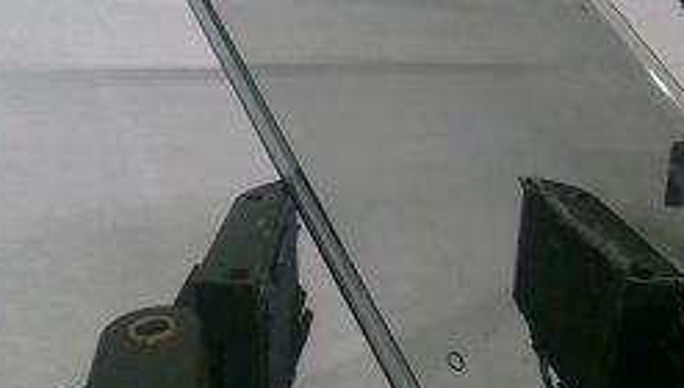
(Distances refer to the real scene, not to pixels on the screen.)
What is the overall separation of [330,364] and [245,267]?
62mm

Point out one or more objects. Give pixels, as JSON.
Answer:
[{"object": "lid", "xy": [427, 98]}]

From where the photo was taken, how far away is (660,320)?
72mm

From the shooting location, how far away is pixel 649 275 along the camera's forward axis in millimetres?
72

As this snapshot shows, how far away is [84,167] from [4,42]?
0.04 meters

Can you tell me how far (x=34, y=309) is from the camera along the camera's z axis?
0.351 ft

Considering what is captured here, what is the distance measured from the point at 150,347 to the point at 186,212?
0.07 metres

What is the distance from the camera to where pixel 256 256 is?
0.08 meters

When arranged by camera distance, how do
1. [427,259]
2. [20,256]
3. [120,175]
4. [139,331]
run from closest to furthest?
[139,331] < [20,256] < [120,175] < [427,259]

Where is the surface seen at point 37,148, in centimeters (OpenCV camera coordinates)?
(-6.3, -0.9, 12.6)

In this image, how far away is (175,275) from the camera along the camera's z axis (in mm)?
124

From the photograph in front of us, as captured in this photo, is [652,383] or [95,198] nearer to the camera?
[652,383]

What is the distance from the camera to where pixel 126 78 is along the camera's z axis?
0.490 feet

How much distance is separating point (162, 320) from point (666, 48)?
1.330 feet

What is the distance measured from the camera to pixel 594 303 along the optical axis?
0.261 ft

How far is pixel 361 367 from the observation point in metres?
0.13

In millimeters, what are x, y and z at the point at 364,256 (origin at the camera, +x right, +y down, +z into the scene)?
(5, 15, 140)

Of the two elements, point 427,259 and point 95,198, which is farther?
point 427,259
